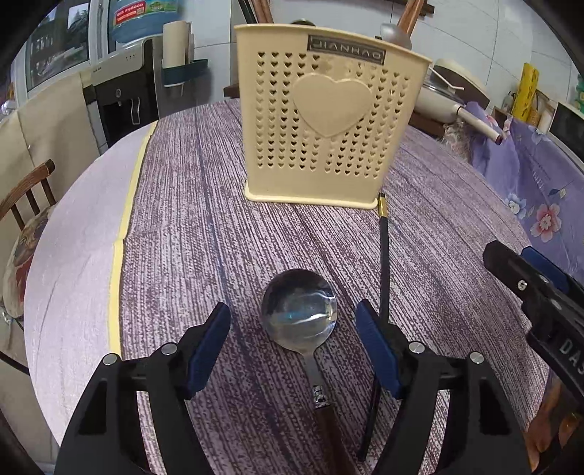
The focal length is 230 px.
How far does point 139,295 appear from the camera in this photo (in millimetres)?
132

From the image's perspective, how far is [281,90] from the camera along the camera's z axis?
12.6cm

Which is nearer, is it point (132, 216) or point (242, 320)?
point (242, 320)

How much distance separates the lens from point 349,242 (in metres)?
0.181

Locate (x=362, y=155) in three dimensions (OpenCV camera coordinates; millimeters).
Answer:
(58, -74, 169)

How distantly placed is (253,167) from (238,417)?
0.182 metres

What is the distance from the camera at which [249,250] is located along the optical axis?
6.59 inches

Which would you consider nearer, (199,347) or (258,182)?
(199,347)

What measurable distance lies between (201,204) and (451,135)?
2.683ft

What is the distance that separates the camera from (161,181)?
0.218m

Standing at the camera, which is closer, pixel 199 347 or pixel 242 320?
pixel 199 347

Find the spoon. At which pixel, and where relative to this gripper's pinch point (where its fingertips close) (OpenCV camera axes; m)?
[299, 311], offset (0.004, 0.001, -0.012)

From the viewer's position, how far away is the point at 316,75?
117 millimetres

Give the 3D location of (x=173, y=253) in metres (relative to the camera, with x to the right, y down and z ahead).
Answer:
(-0.093, 0.007, 0.159)

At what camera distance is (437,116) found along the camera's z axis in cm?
54.7

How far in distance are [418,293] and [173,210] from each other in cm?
22.6

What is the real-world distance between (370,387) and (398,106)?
191 millimetres

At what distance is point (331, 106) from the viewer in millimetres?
135

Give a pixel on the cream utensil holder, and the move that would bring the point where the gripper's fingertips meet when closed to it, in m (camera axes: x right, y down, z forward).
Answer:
(329, 120), offset (0.027, -0.125, 0.013)

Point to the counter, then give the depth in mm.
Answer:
(183, 226), 176 mm
